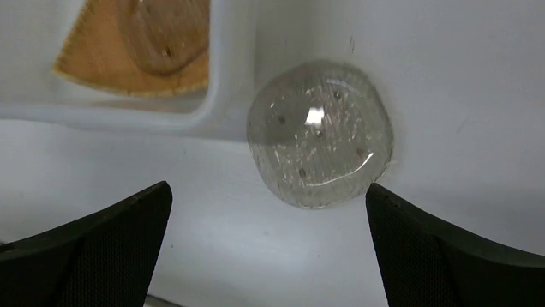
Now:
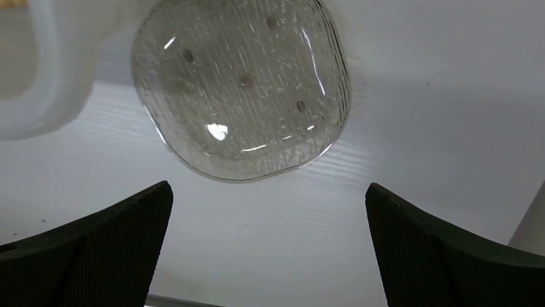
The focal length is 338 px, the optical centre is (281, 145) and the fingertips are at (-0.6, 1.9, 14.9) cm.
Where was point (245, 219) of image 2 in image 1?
[317, 246]
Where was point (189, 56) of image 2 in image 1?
[282, 119]
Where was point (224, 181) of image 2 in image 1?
[301, 208]
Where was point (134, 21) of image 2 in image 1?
[251, 96]
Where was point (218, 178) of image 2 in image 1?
[297, 206]
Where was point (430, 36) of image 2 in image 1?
[455, 96]
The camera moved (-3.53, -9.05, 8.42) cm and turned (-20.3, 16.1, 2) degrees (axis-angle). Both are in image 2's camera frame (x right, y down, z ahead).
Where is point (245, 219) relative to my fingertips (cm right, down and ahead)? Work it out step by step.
Same point in image 1: (317, 246)
Lens distortion: small
Corrected for the turn = (317, 246) rotated by (20.3, -16.1, -2) degrees = (222, 123)
Disparity in y = 123 - 219 = -96 px
Pixels from centre = 123 - 145 = -22 px
Depth = (focal length * move down - pixels from centre * move ahead) / disparity = (338 * (-9.05) - (-22) * 8.42) / (-96) = (-3058.9 - (-185.24)) / (-96) = -2873.66 / (-96) = 29.9 cm
Right of the camera = (x - centre x) * depth / focal length = (245 - 281) * 29.9 / 338 = -3.2 cm
Down from the camera = (y - centre y) * depth / focal length = (219 - 145) * 29.9 / 338 = 6.5 cm
From the fingertips = (right, down, depth) - fingertips = (-3.2, 6.5, 29.9) - (-0.6, 1.9, 14.9) = (-2.6, 4.6, 15.0) cm
Would the fingertips close on that exact spot? no
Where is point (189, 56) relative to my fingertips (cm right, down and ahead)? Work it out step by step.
Same point in image 1: (282, 119)
Lens distortion: small
Corrected for the turn = (282, 119) rotated by (20.3, -16.1, -2) degrees = (175, -14)
Disparity in y = -14 - 56 = -70 px
Pixels from centre = -14 - 145 = -159 px
Depth = (focal length * move down - pixels from centre * move ahead) / disparity = (338 * (-9.05) - (-159) * 8.42) / (-70) = (-3058.9 - (-1338.78)) / (-70) = -1720.12 / (-70) = 24.6 cm
Right of the camera = (x - centre x) * depth / focal length = (189 - 281) * 24.6 / 338 = -6.7 cm
Down from the camera = (y - centre y) * depth / focal length = (56 - 145) * 24.6 / 338 = -6.5 cm
From the fingertips = (right, down, depth) - fingertips = (-6.7, -6.5, 24.6) - (-0.6, 1.9, 14.9) = (-6.1, -8.4, 9.7) cm
Would the fingertips close on that exact spot? no
